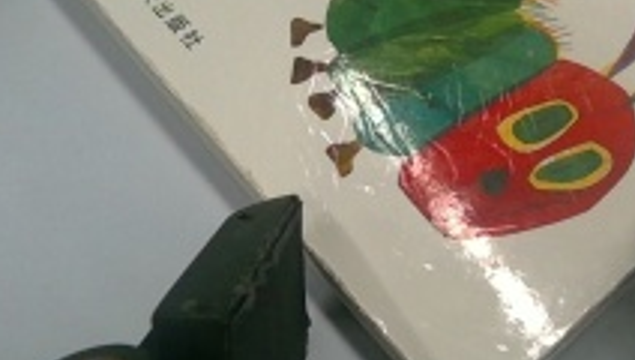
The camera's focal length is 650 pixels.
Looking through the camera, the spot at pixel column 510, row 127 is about 10 cm away.
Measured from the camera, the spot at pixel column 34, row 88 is 15 cm away.
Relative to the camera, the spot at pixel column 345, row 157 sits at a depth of 10 cm.
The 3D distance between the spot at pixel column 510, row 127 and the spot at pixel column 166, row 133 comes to 7 cm.
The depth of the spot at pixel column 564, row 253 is 9 cm.
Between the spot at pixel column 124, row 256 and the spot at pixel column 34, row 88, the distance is 5 cm.
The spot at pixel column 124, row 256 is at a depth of 12 cm.
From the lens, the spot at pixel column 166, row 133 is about 14 cm away.
